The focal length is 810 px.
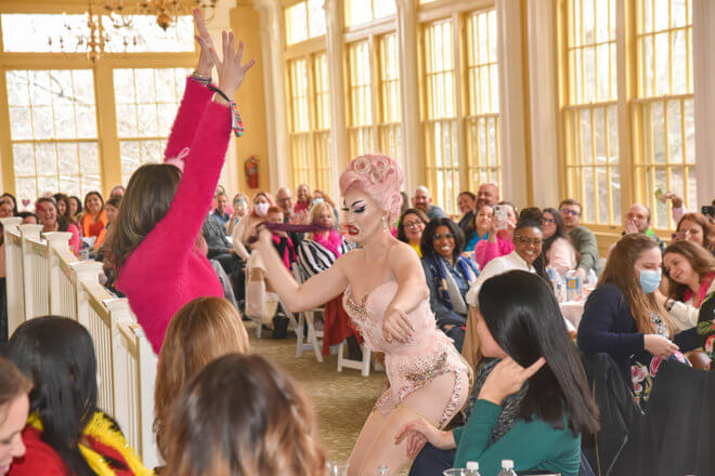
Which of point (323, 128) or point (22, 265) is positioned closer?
point (22, 265)

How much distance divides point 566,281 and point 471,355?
1.31m

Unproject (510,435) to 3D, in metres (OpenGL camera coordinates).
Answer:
(0.40, -0.52, -2.12)

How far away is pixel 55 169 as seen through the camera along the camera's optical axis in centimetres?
1500

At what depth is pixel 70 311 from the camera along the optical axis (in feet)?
13.6

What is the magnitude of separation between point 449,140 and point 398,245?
8.37 m

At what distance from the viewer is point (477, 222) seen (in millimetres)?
7383

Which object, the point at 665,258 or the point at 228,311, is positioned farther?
the point at 665,258

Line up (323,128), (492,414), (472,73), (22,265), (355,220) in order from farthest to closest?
(323,128) → (472,73) → (22,265) → (355,220) → (492,414)

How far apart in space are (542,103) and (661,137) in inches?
57.1

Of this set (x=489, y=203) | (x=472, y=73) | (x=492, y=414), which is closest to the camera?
(x=492, y=414)

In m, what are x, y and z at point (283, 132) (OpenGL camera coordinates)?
(-1.40, 1.99, -15.29)

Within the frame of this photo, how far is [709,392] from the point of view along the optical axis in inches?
107

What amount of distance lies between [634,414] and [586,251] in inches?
157

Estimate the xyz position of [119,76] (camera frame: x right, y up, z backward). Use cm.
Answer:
(-442, 301, -1506)

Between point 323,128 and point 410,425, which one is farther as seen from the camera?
point 323,128

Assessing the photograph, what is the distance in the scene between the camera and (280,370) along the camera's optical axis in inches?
45.1

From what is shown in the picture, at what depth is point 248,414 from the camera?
3.50ft

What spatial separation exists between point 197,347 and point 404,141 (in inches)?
385

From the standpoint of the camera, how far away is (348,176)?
2.72 m

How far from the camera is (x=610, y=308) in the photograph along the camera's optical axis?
3693mm

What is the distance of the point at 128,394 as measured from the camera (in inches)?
119

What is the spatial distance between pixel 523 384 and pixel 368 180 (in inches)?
34.7
